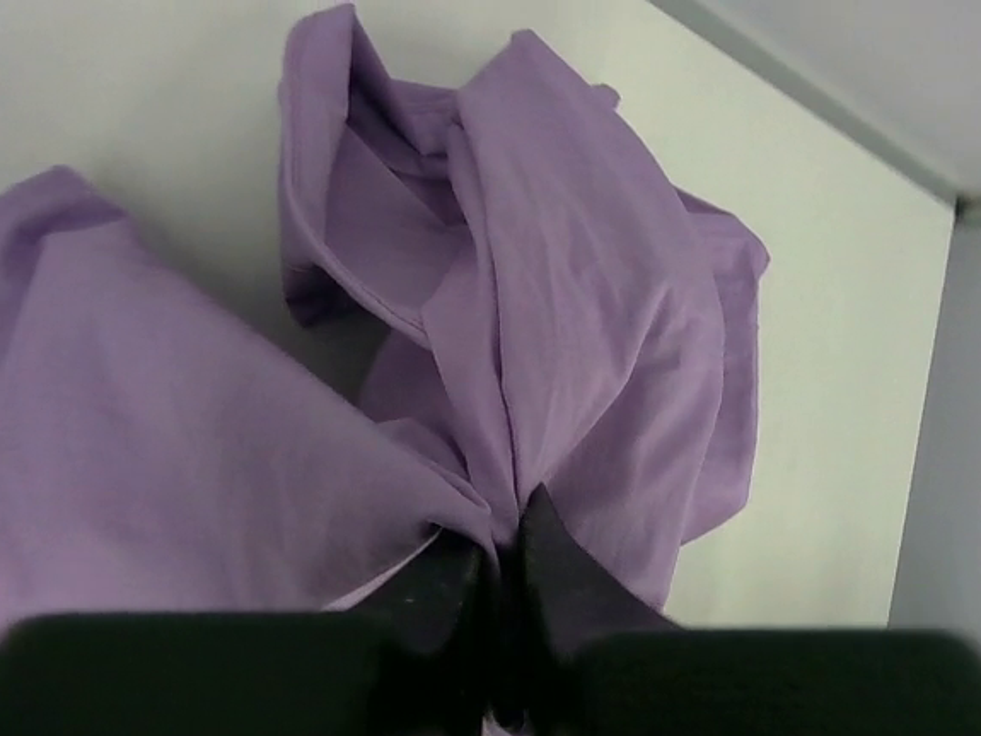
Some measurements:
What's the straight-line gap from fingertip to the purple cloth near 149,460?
Looks like 0.125m.
